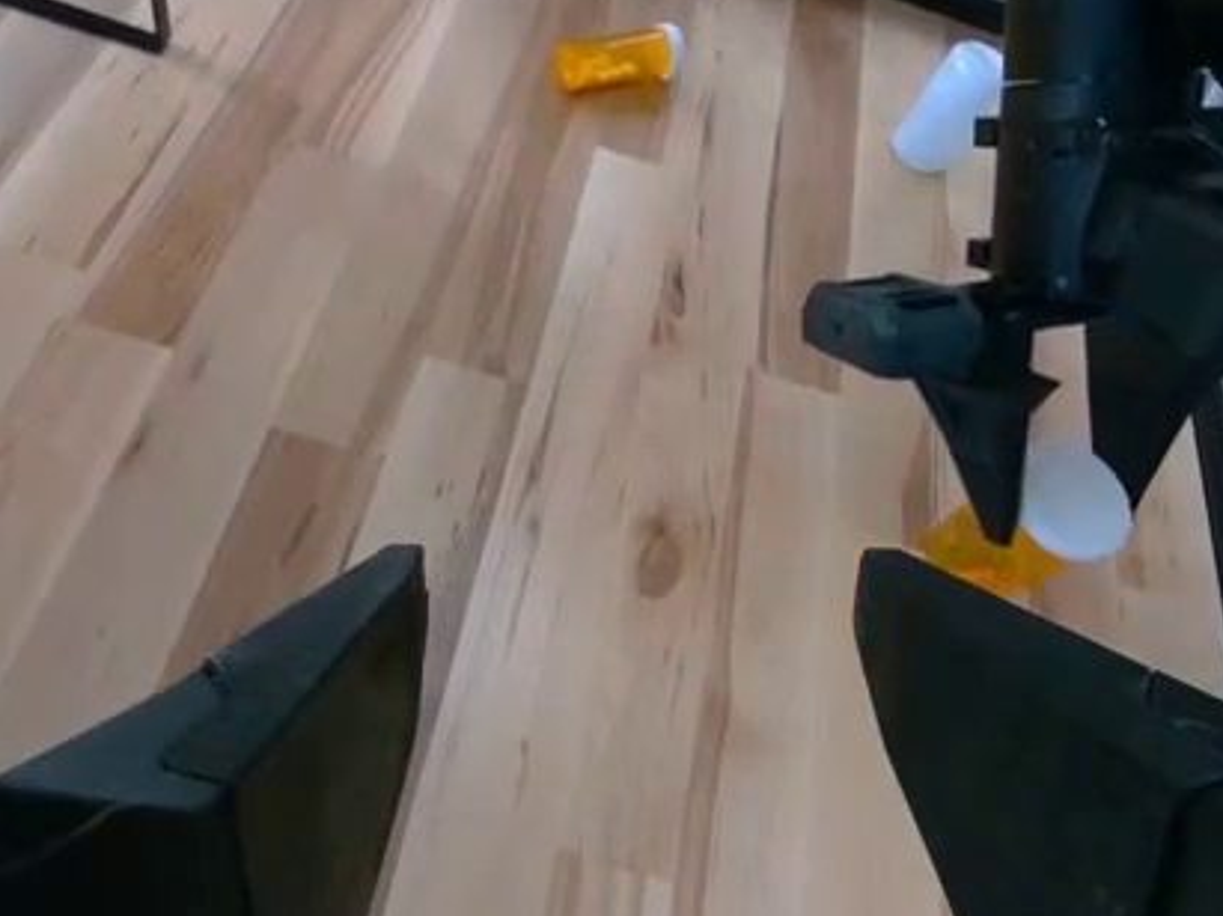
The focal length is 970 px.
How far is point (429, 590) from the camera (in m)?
0.34
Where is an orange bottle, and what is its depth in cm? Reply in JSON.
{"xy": [638, 57], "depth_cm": 48.3}
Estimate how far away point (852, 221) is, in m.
0.48
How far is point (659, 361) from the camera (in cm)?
41.3
